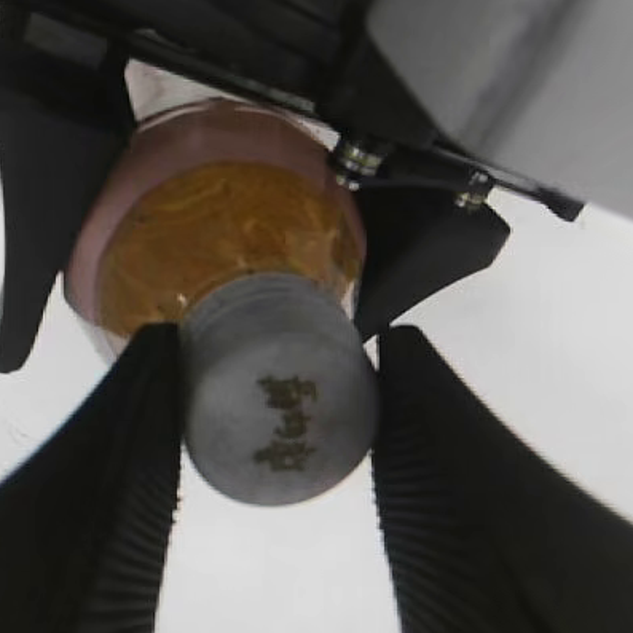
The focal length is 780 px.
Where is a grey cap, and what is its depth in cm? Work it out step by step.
Location: (279, 373)
Edges: (275, 274), (285, 503)
Size in pixels = √((285 − 275)² + (503 − 274)²) = 229 px
Actual size ≈ 3.2 cm
Distance from the camera = focal length × actual size / size in pixels = 780 × 3.2 / 229 = 10.9 cm
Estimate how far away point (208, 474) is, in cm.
10.6
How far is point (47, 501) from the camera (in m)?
0.075
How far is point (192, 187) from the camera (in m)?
0.135
